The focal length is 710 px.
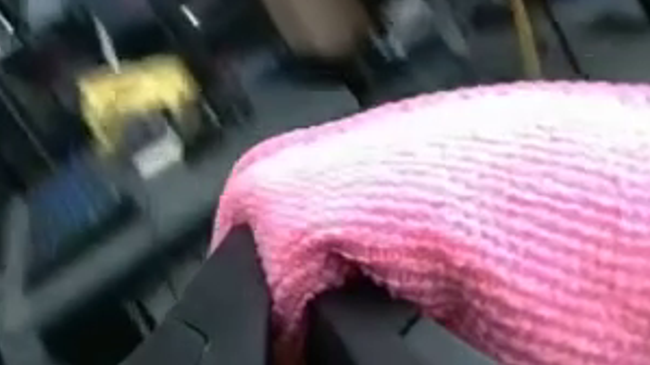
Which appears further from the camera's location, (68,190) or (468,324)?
(68,190)

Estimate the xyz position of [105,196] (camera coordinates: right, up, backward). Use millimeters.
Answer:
(-304, -20, -944)

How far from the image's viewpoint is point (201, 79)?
4.256 feet

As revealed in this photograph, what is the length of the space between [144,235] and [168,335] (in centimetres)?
74.6

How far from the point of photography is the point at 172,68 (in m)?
1.31

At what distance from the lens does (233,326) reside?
7.2 cm

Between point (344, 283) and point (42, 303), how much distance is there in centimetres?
74.9

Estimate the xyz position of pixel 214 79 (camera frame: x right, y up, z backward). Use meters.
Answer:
(-0.209, 0.193, -1.292)

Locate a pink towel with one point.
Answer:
(594,233)

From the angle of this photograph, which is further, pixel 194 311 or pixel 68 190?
pixel 68 190

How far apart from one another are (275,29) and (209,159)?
5.570 ft

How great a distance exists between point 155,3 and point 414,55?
1.76 meters

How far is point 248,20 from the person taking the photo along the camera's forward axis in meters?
2.50

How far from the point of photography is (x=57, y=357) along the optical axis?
74.7cm

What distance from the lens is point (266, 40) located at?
8.346 ft

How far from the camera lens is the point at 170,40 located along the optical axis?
1267 millimetres

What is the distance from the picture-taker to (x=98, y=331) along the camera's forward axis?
75.8 centimetres
